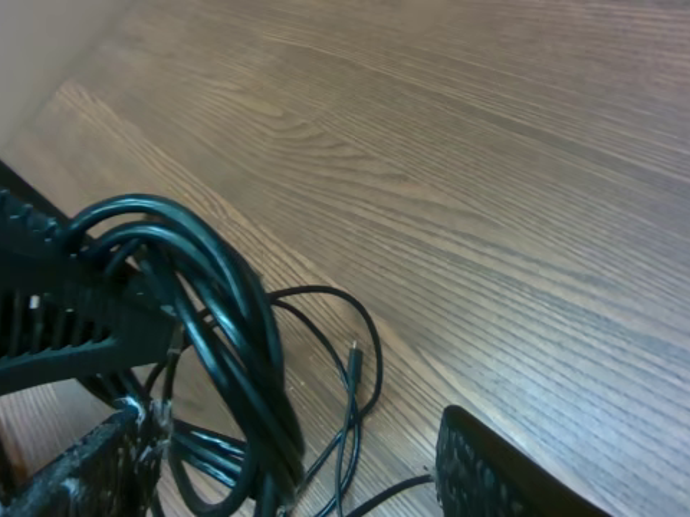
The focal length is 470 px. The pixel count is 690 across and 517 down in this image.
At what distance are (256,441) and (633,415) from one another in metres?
0.289

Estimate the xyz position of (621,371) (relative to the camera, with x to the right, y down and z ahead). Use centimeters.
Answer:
(18.0, 7.4, 32.1)

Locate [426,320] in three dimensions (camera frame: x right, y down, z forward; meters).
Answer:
(0.063, 0.050, 0.378)

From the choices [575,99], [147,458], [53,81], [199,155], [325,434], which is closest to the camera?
[147,458]

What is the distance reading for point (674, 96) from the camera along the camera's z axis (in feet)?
1.262

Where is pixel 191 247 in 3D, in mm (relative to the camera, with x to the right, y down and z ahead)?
(-38, -3, 113)

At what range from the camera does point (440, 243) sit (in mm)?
401

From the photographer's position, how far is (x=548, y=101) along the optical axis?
0.421 m

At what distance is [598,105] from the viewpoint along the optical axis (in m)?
0.403

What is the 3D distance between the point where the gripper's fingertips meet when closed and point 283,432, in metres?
0.020

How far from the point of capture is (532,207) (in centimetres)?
38.7

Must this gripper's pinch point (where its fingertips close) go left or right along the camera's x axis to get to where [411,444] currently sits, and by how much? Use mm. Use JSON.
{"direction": "right", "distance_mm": 56}

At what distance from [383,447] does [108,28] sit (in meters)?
0.824

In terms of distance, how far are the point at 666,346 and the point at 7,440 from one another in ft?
2.019

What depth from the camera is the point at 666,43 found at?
1.330ft

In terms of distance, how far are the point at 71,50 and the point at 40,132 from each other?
158 millimetres

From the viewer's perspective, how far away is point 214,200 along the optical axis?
516 mm

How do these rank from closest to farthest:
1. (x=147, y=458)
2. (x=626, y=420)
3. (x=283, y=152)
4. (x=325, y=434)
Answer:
(x=147, y=458)
(x=626, y=420)
(x=325, y=434)
(x=283, y=152)

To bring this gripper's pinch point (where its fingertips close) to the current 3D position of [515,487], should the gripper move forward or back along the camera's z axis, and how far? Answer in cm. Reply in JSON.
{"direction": "back", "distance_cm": 2.9}

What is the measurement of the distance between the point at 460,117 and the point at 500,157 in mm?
61

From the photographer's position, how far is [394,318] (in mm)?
388

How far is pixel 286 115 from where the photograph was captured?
0.531m

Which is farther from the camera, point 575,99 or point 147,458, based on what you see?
point 575,99

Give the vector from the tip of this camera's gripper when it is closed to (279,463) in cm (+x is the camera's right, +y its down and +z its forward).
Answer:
(-0.8, 1.6, 1.9)

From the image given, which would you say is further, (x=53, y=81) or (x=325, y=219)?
(x=53, y=81)

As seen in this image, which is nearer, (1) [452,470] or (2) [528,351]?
(1) [452,470]

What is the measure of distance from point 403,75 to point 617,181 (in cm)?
23.2
